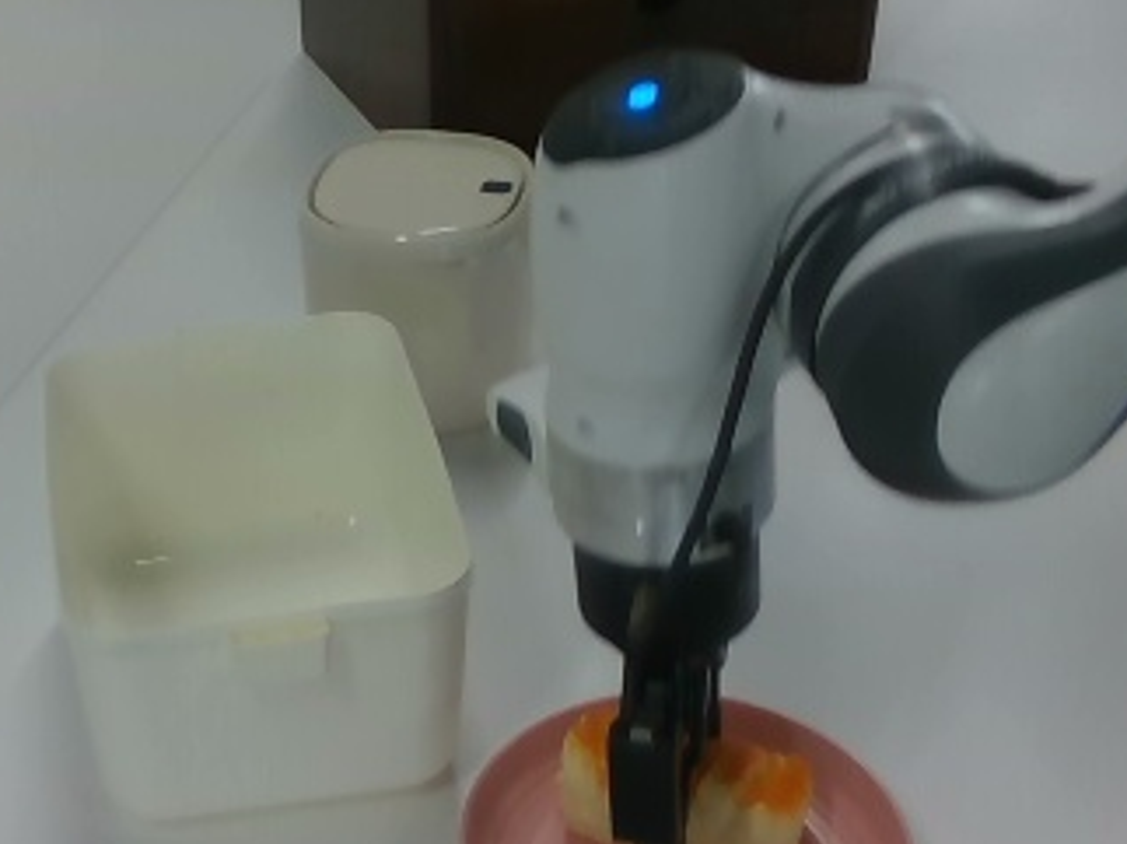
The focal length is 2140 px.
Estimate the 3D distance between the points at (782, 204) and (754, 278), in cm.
2.8
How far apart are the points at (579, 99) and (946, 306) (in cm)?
15.0
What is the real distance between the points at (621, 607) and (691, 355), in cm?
12.8
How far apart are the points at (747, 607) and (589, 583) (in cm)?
6.3
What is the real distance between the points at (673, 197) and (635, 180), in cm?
1.4
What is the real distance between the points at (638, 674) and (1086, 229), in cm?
26.4
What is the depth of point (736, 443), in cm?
78.3
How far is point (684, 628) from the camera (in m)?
0.83
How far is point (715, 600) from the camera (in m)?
0.83
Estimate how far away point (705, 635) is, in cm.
83.8
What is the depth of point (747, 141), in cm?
72.2
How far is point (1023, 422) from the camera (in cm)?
67.8
